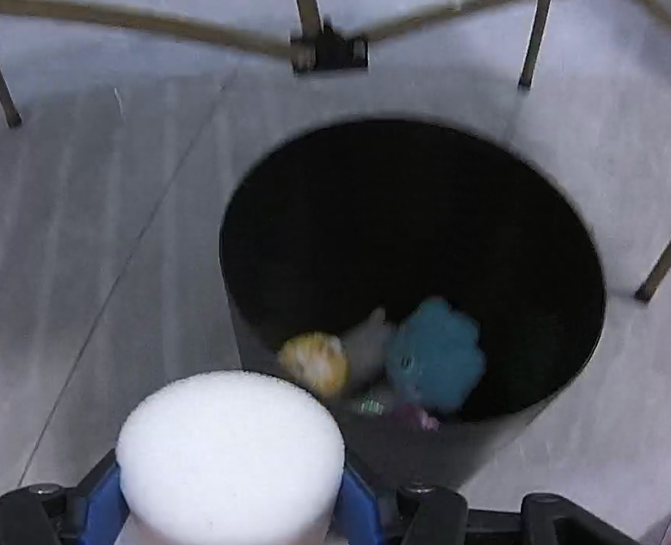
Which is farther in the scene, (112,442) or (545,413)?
(545,413)

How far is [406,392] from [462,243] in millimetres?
131

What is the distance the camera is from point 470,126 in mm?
825

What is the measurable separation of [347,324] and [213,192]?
278mm

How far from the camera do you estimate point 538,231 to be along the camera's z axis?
1.213ft

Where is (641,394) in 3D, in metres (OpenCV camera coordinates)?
(0.351, 0.126, 0.575)

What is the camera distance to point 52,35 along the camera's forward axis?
96.3cm

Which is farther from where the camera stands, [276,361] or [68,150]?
[68,150]

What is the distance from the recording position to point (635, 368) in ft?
1.949

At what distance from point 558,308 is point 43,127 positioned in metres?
0.765

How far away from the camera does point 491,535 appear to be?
97 mm

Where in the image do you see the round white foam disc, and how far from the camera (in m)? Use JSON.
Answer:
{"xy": [229, 478], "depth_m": 0.116}

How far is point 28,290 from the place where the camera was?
0.600 meters

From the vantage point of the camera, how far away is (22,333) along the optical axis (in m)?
0.564

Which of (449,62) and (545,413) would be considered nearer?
(545,413)

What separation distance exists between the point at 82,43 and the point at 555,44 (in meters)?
0.903

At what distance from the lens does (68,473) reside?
47.6 cm

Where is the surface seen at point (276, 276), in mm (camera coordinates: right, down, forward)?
(-43, 3, 416)
